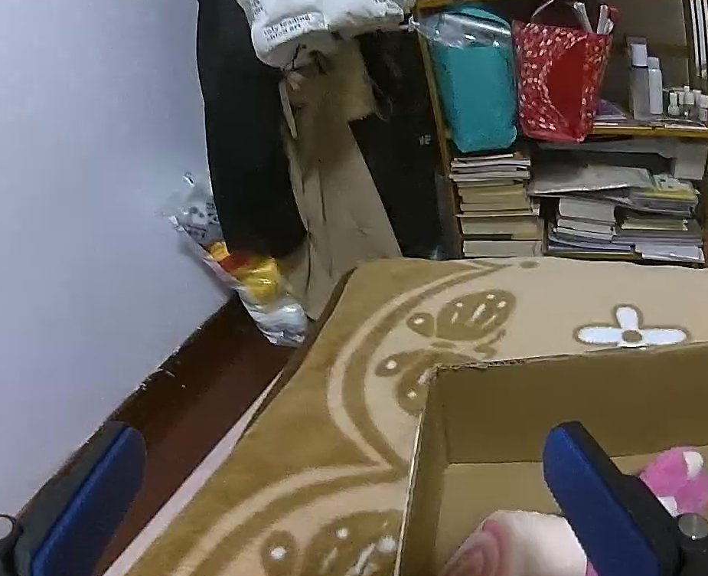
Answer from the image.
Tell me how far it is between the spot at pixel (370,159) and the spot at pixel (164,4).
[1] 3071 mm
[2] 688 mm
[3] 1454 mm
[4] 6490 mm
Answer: [2] 688 mm
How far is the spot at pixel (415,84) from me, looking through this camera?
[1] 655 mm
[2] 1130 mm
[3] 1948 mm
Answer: [2] 1130 mm
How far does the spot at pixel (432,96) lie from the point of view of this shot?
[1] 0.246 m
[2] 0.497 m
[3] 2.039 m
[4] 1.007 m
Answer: [4] 1.007 m
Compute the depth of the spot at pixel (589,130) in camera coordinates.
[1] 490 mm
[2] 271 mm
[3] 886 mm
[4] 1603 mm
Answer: [3] 886 mm
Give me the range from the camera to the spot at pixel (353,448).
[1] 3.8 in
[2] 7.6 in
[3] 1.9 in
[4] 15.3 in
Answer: [4] 15.3 in
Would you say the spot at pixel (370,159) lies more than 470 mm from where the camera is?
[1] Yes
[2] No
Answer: [1] Yes
